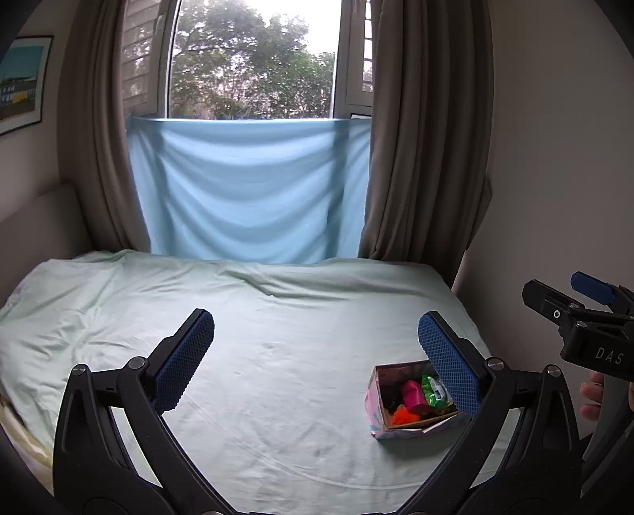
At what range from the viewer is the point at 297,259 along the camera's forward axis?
1.31 meters

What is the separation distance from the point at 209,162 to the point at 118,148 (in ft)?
1.60

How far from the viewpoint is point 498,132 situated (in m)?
0.76

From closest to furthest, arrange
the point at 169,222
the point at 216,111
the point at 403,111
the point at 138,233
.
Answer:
1. the point at 403,111
2. the point at 216,111
3. the point at 138,233
4. the point at 169,222

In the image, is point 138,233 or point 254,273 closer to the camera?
point 254,273

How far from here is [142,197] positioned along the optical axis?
1054 millimetres

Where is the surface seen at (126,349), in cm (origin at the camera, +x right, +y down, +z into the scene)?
(-61.6, 33.7, 55.1)

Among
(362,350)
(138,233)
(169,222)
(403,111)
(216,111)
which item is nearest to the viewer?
(362,350)

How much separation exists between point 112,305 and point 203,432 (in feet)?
2.15

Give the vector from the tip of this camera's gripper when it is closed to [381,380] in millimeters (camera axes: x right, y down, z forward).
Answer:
(163, 310, 405)

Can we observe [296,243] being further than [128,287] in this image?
Yes

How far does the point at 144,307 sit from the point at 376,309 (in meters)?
0.86

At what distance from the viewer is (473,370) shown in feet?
0.21

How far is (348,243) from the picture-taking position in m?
1.27

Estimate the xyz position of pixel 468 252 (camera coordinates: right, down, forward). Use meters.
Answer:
(0.736, 0.039, 1.023)

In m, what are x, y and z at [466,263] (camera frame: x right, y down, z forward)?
(0.730, 0.093, 1.031)

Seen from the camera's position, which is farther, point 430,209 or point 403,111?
point 430,209

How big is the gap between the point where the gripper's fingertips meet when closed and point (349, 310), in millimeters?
729

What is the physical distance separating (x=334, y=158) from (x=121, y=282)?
113.2 cm

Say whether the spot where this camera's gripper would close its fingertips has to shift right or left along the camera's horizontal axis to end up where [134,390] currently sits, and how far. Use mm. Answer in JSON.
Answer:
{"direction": "left", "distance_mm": 59}

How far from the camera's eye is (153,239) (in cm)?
119.2

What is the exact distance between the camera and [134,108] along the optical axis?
0.86m

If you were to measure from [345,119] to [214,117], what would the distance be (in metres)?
0.62

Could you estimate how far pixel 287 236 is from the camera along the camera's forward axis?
1242 millimetres

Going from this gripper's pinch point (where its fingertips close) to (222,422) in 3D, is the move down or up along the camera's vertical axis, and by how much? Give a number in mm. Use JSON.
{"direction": "down", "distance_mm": 393}

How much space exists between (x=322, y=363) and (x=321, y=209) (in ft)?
2.47

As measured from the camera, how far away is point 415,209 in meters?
1.02
